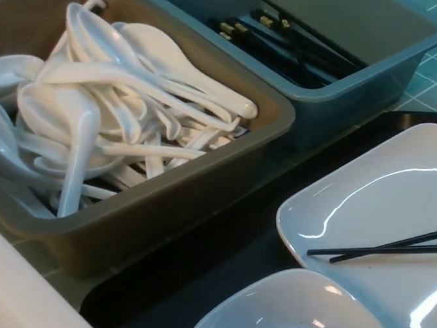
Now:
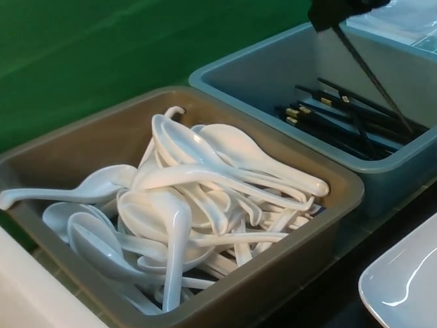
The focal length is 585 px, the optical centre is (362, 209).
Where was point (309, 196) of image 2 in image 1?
[235, 116]
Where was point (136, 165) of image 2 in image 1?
[44, 58]
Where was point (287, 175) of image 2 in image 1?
[213, 91]
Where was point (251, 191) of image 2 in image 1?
[171, 102]
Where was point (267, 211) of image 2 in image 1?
[187, 127]
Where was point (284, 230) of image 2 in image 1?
[203, 148]
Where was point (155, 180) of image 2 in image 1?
[62, 75]
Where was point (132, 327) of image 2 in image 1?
[20, 231]
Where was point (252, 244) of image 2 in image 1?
[165, 159]
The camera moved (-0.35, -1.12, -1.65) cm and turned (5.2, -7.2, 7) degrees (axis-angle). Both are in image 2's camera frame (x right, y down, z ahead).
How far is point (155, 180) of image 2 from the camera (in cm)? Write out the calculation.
In image 1: (62, 75)
Lens distortion: small
With the camera's turn undone = (62, 75) rotated by (-5.2, 7.2, -7) degrees = (143, 166)
Parallax in y = 166 − 180 = -14 px
Pixels from centre = 166 − 209 = -43 px
Depth = (focal length × move down − pixels from centre × move ahead) / parallax = (585 × (-1.12) − (-43) × (-1.65)) / (-14) = (-655.2 − 70.95) / (-14) = -726.15 / (-14) = 51.9 cm
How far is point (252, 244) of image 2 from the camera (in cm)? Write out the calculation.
In image 1: (165, 159)
Lens distortion: small
With the camera's turn undone = (165, 159) rotated by (-5.2, 7.2, -7) degrees = (243, 232)
Parallax in y = 232 − 244 = -12 px
Pixels from centre = 232 − 209 = 23 px
Depth = (focal length × move down − pixels from centre × move ahead) / parallax = (585 × (-1.12) − 23 × (-1.65)) / (-12) = (-655.2 − (-37.95)) / (-12) = -617.25 / (-12) = 51.4 cm
